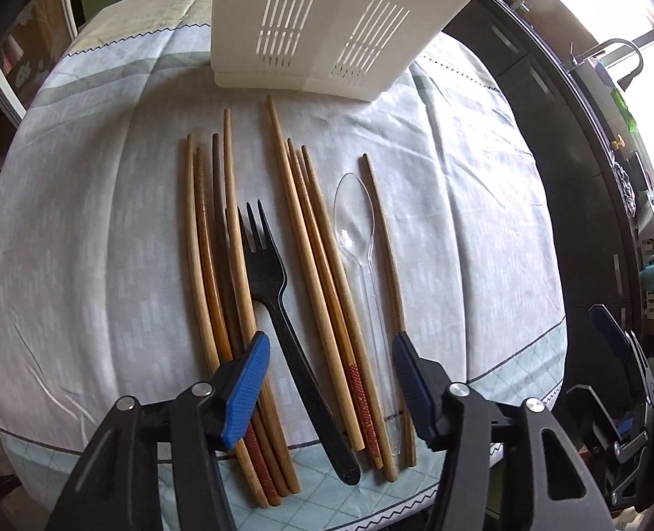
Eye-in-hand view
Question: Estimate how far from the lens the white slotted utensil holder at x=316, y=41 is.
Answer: 12.3 cm

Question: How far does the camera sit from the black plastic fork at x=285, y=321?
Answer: 14.3 cm

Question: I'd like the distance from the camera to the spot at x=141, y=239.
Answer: 12.6 cm

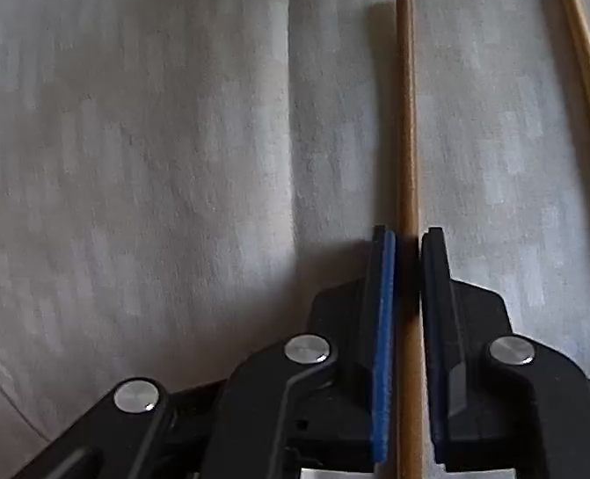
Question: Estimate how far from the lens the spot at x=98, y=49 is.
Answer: 13.8 cm

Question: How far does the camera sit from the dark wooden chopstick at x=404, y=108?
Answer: 12.8 cm

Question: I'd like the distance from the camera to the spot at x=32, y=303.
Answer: 14.3 cm

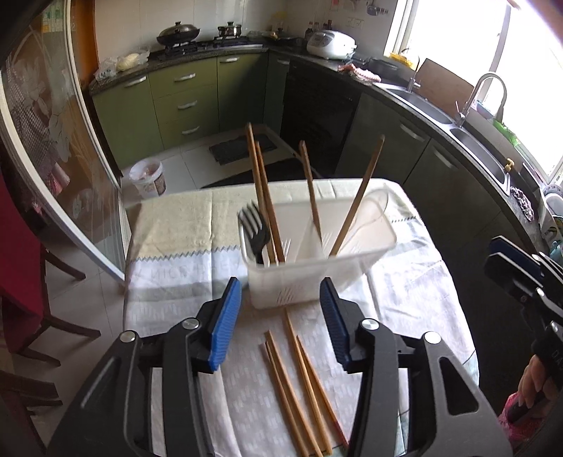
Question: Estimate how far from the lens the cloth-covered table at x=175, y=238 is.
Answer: 34.0 cm

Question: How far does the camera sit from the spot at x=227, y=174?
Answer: 145.5 cm

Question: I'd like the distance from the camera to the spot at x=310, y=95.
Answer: 111.3 cm

